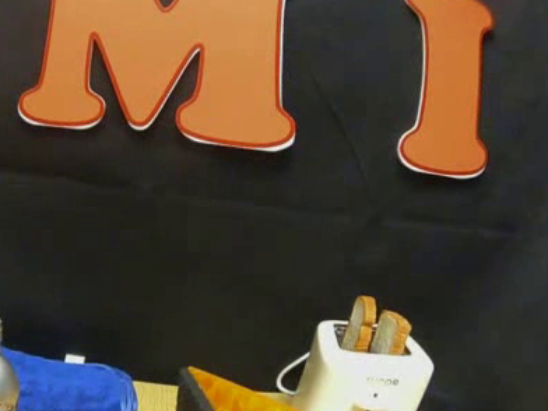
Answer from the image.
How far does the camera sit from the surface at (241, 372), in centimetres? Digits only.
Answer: 56.9
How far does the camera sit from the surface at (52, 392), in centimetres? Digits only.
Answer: 40.7
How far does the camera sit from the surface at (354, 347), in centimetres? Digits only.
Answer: 46.3
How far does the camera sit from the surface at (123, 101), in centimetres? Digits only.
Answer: 47.8
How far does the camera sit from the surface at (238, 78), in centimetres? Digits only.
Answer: 49.8
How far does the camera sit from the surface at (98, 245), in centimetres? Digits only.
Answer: 49.9
